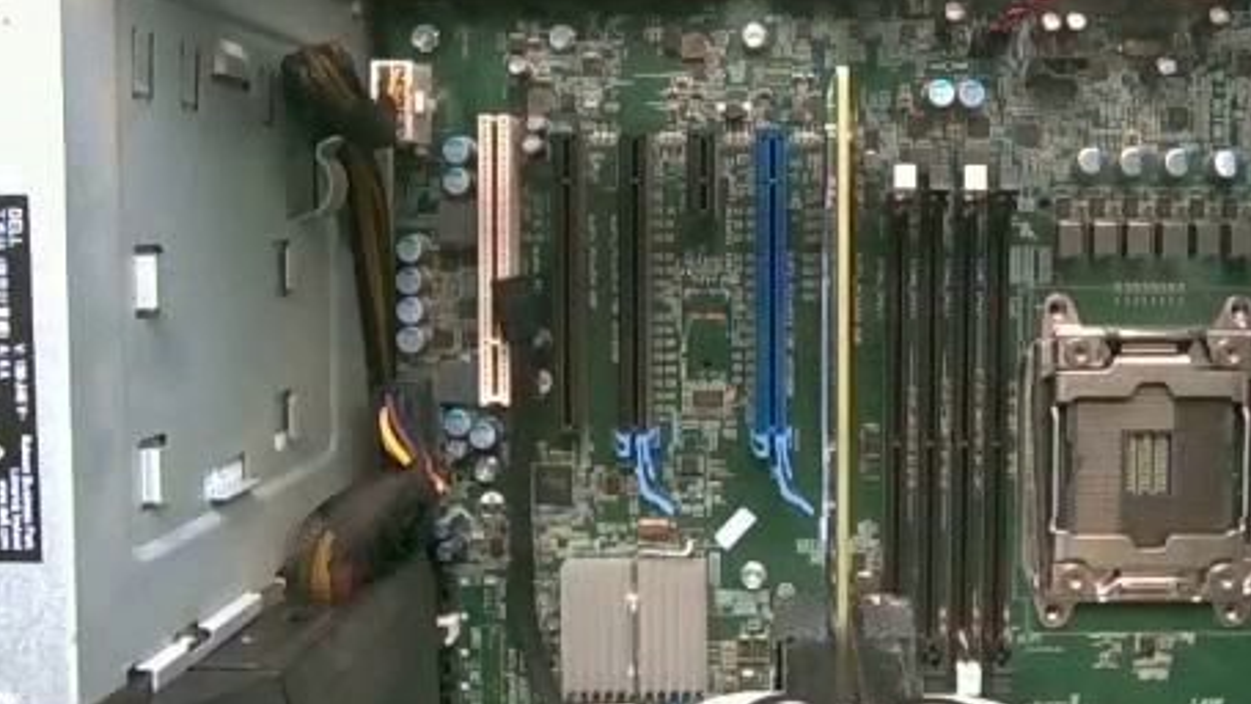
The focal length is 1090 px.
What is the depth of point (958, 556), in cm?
33.2
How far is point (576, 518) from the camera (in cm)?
33.4
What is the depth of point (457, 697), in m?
0.335
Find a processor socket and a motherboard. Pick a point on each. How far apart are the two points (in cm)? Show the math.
Processor socket: pixel (1145, 424), depth ≈ 32.9 cm
Motherboard: pixel (949, 306), depth ≈ 32.9 cm
Gap in the image plane ≈ 7.0 cm
Depth gap = 32.9 − 32.9 = 0.0 cm
Distance = √(gap in the image plane² + depth gap²) = √(7.0² + 0.0²) = 7.0 cm
